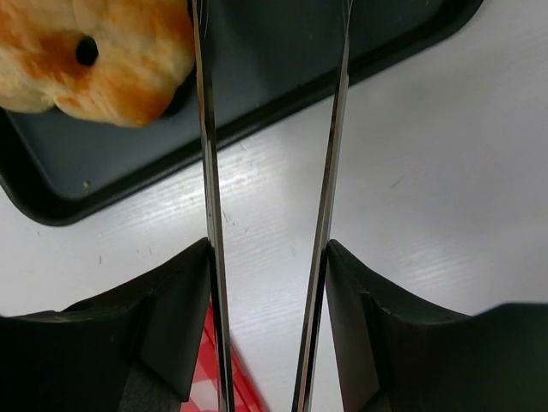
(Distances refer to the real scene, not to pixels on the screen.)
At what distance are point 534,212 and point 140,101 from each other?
0.257 m

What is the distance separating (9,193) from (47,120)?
60 mm

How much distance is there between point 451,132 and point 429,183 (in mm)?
34

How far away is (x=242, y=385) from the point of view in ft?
0.895

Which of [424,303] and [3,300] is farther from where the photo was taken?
[3,300]

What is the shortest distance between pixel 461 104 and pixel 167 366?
8.37 inches

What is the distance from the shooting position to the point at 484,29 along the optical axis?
0.632 ft

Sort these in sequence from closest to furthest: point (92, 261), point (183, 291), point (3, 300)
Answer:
point (183, 291), point (92, 261), point (3, 300)

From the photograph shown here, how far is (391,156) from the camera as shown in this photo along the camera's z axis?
8.62 inches

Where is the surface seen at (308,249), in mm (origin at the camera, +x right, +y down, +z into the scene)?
(25, 32, 244)

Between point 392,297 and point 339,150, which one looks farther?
point 339,150

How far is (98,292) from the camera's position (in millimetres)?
285

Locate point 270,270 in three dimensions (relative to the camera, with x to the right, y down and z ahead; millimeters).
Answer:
(-3, 48, 253)

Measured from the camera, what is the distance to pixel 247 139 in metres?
0.232

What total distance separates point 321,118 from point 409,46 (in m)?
0.065

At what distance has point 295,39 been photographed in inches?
8.28

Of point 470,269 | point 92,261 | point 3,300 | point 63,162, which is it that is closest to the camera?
point 470,269

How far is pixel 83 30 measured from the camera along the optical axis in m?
0.187

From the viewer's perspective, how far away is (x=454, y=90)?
20.3 centimetres

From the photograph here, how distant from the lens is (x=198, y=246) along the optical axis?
131 mm

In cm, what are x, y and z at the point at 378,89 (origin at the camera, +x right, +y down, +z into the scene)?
(6.6, -7.3, 21.0)

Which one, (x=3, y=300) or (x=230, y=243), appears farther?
(x=3, y=300)

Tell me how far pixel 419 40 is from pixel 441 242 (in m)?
0.129
